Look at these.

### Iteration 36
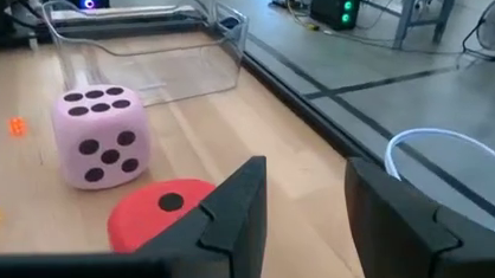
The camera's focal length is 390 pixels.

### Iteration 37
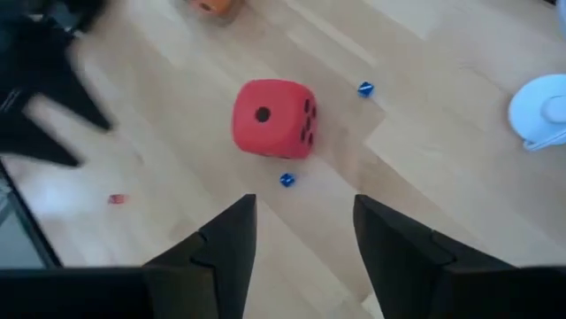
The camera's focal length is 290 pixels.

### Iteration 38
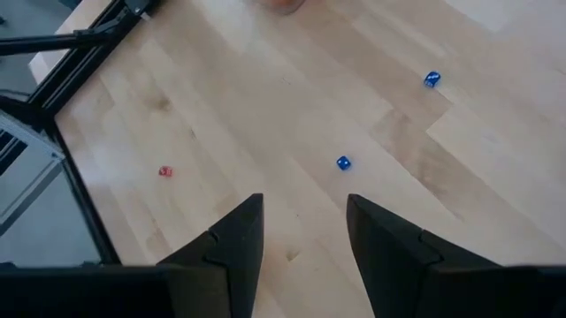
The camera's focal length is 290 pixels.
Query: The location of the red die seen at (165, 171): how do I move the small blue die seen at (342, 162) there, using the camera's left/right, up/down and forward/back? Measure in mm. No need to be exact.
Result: 267 left / 16 down / 102 forward
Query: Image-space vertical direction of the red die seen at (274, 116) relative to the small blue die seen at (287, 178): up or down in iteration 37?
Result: up
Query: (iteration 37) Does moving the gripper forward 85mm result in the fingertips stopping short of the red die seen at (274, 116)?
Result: yes
